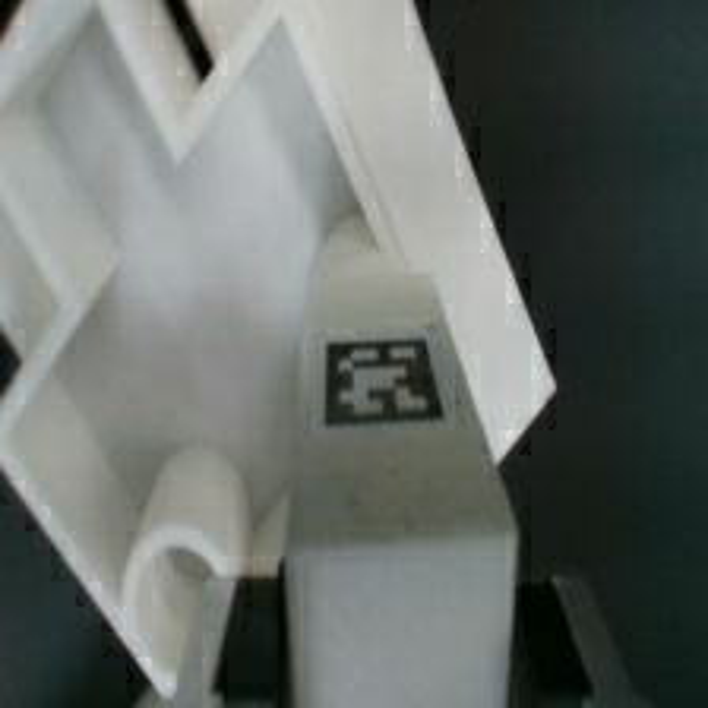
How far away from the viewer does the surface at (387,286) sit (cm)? It's roughly 12.7 cm from the lens.
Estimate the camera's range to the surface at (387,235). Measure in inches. I'd say 5.0 in.
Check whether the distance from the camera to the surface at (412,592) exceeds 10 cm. no
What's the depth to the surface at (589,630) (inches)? Close to 3.0 in.
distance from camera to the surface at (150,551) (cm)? Somewhere near 14.5 cm.
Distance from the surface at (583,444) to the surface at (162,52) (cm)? The distance is about 15.1 cm.
